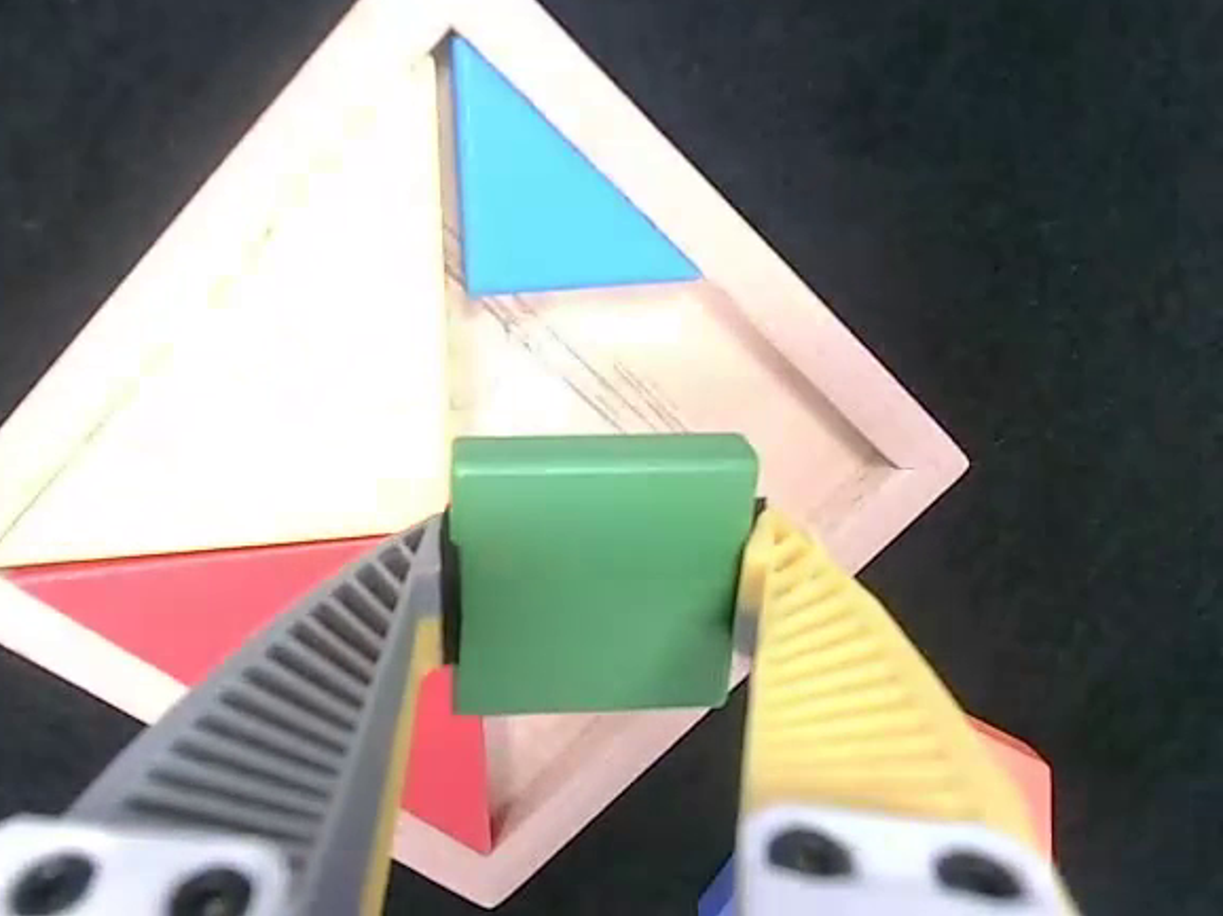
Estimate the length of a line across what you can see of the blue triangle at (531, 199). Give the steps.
Actual span ≈ 2.5 cm
Endpoints: (461, 270), (581, 150)
Apparent span = √((581 − 461)² + (270 − 150)²) = 170 px
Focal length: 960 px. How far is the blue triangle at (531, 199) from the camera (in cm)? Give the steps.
Depth = focal length × actual span / apparent span = 960 × 2.5 / 170 = 14.1 cm
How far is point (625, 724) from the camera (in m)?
0.18
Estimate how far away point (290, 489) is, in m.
0.15
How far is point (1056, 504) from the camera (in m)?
0.18
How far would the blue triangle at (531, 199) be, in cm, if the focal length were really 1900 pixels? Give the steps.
Depth = focal length × actual span / apparent span = 1900 × 2.5 / 170 = 27.9 cm
